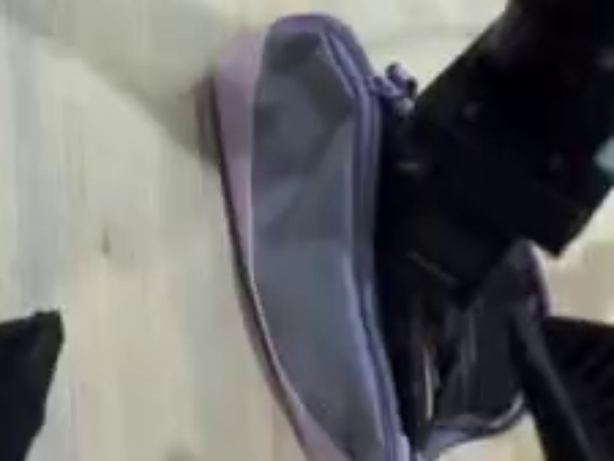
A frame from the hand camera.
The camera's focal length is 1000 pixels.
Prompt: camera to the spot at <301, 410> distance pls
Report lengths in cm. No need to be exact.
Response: 47

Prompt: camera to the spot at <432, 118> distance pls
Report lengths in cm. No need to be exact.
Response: 32

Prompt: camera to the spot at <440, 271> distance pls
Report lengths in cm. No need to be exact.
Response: 34

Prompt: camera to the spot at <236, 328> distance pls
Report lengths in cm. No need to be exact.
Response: 48

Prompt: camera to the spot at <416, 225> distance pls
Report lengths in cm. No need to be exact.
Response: 34

